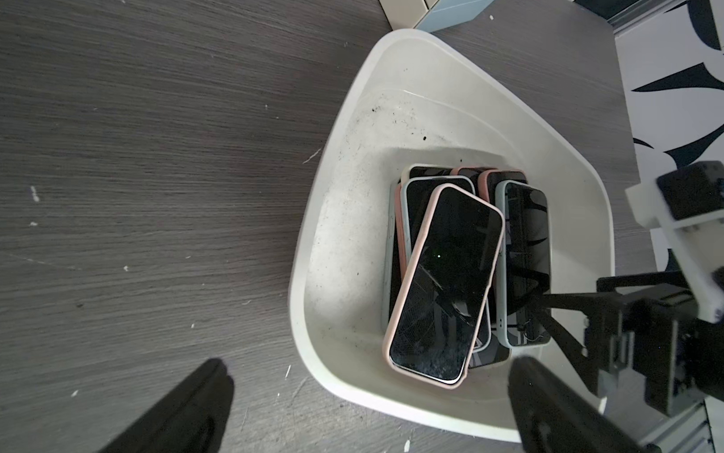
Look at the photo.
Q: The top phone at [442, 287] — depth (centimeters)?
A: About 25 centimeters.
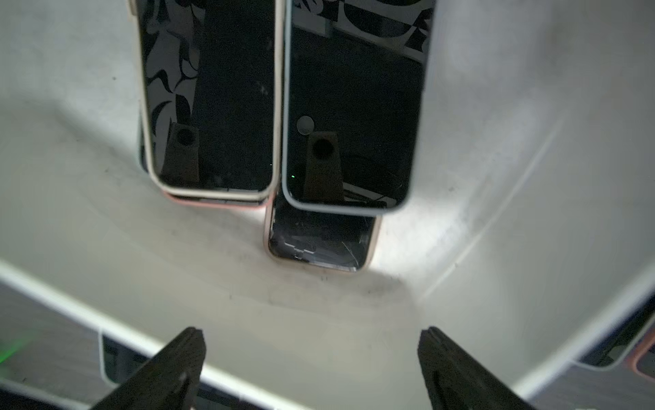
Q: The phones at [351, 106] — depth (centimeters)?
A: About 13 centimeters.
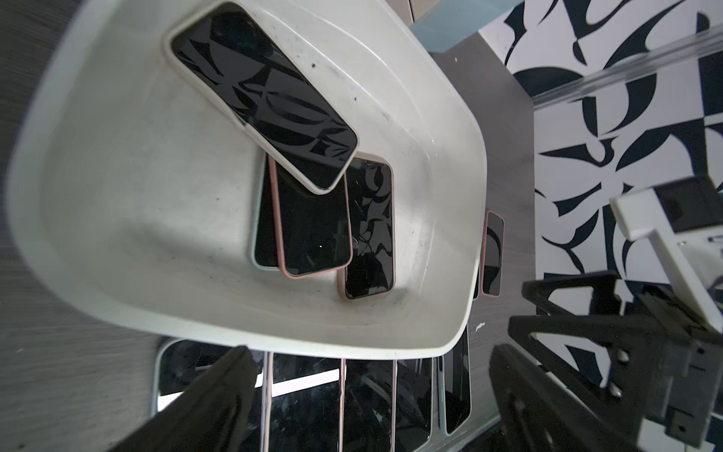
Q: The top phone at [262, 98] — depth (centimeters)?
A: About 20 centimeters.
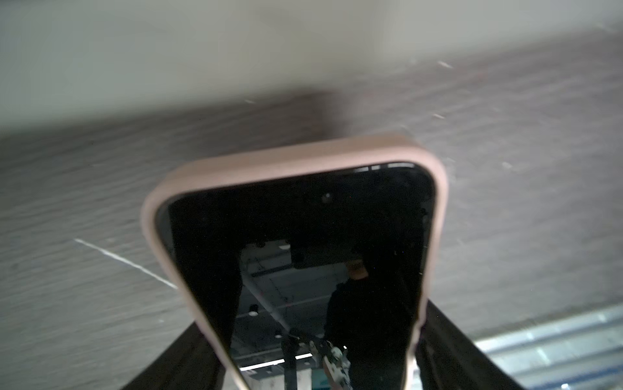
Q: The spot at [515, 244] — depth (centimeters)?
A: About 12 centimeters.
